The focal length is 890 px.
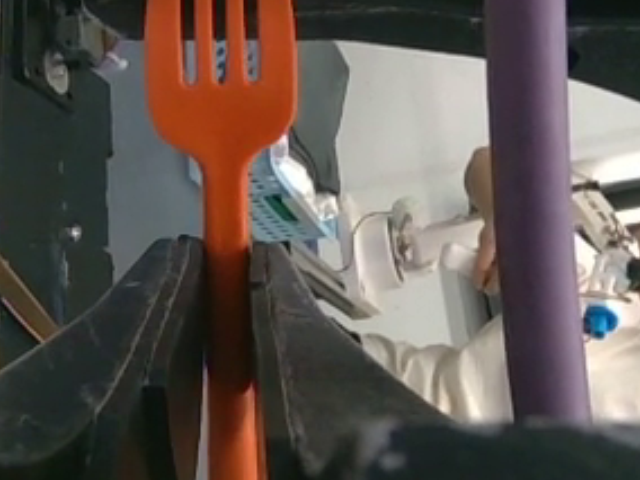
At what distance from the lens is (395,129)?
2.696 m

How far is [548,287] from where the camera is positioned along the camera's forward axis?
0.266 feet

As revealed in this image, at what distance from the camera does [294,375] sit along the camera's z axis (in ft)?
0.285

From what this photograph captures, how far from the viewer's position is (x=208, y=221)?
0.443 ft

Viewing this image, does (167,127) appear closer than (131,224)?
Yes

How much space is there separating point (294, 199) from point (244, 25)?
69.9 cm

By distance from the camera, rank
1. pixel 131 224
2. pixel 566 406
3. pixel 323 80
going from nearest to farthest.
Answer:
1. pixel 566 406
2. pixel 131 224
3. pixel 323 80

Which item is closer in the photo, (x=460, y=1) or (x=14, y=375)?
(x=14, y=375)

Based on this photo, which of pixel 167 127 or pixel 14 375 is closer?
pixel 14 375

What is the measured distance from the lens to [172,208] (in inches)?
28.89

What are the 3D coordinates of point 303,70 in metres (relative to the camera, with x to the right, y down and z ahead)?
(-0.016, -0.159, 0.819)

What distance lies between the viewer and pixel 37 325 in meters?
0.499

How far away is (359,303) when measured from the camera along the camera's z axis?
4.095 feet

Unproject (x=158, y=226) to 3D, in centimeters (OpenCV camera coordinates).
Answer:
(-12.9, -1.1, 70.2)

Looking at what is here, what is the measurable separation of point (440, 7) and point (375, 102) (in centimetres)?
262.3

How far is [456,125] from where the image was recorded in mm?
2633

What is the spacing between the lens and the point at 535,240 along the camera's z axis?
0.264ft

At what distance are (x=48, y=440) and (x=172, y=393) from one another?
37 mm

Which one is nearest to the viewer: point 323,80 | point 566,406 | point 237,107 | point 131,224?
point 566,406

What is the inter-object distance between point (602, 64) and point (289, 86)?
0.193ft

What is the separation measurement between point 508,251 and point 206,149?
0.206 ft

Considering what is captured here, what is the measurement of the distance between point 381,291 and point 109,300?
3.855 ft

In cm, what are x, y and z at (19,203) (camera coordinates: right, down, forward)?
(-17.6, -2.1, 50.5)
